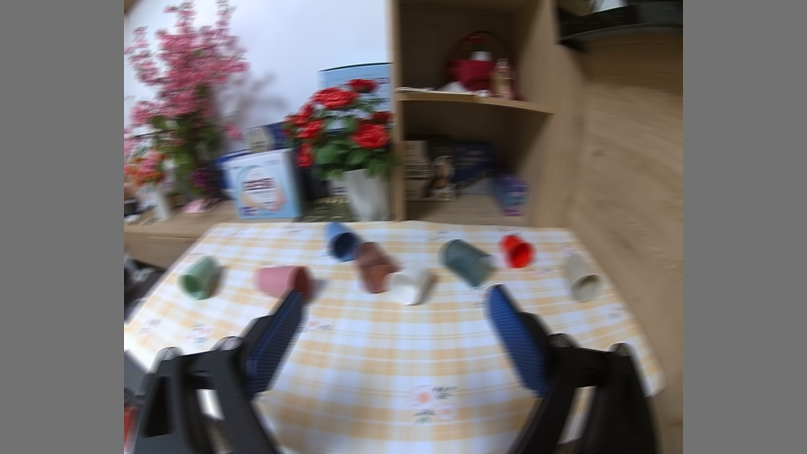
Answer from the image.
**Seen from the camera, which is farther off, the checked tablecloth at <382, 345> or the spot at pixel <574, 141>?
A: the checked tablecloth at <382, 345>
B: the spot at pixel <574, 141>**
B

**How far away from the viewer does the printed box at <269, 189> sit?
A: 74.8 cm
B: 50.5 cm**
A

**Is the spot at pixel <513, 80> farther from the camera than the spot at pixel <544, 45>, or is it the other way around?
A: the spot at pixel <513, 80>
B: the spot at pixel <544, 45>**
A

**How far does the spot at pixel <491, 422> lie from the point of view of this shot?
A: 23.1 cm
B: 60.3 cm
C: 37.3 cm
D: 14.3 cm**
A

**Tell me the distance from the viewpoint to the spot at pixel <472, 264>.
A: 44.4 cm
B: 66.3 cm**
A

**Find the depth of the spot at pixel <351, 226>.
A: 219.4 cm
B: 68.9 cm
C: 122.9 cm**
B

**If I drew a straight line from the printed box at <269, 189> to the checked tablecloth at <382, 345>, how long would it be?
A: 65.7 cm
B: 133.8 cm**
A

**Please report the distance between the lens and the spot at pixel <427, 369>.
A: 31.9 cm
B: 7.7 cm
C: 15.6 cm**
A

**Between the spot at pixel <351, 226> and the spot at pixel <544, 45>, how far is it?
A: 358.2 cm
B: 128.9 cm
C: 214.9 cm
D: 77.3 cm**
D

